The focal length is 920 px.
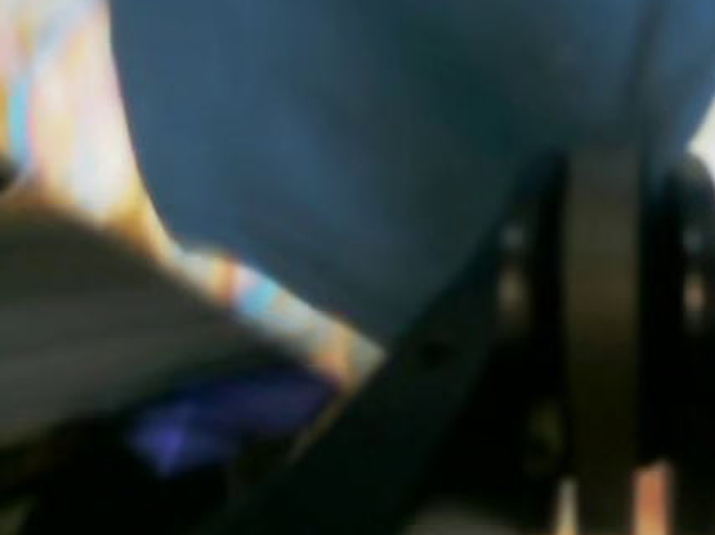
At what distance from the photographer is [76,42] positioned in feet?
0.785

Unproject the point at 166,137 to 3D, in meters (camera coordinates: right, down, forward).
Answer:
(-0.036, -0.026, 0.205)

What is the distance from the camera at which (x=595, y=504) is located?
0.310ft

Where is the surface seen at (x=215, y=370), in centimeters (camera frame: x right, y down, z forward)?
(-5.8, 4.6, 43.9)

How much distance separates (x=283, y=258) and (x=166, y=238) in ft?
0.148

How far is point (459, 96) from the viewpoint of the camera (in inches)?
6.77

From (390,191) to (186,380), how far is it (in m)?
0.267

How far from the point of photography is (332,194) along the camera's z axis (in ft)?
0.616

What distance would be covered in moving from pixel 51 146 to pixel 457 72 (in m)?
0.114

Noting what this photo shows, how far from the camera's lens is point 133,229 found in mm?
236

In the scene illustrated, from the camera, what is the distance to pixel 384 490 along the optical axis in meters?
0.070

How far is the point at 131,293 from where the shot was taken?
40.4 centimetres

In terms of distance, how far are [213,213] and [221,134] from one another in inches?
0.63

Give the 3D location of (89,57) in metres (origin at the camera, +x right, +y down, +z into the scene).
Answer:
(-0.058, -0.048, 0.237)

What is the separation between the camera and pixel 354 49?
182 millimetres

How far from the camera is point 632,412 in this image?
0.297 feet

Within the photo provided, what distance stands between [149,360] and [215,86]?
231mm
